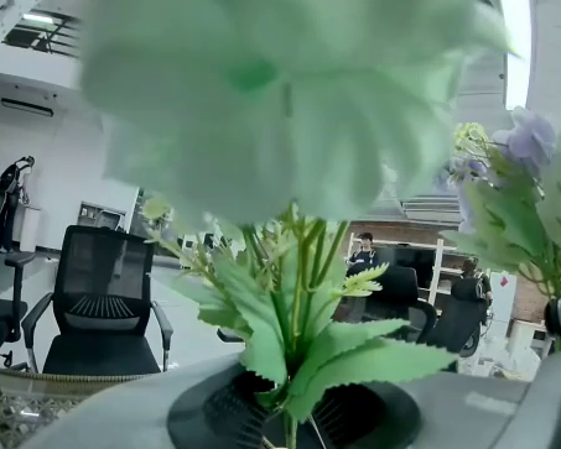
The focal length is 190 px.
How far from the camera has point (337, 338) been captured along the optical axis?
2.83 inches

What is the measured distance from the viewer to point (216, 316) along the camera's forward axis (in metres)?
0.09

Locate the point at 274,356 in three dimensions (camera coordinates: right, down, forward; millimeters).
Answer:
(-3, 62, 74)

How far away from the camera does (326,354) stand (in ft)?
0.22

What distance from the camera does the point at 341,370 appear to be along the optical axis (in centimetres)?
5.9

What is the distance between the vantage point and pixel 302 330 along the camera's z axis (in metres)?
0.08

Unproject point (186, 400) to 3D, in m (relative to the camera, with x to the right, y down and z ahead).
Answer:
(-0.035, 0.061, 0.045)

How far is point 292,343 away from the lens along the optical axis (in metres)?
0.08

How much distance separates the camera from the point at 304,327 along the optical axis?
0.270 ft

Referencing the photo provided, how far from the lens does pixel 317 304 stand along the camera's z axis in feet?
0.28

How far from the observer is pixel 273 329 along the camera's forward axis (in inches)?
3.14

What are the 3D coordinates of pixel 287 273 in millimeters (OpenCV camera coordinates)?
(3, 23, 84)
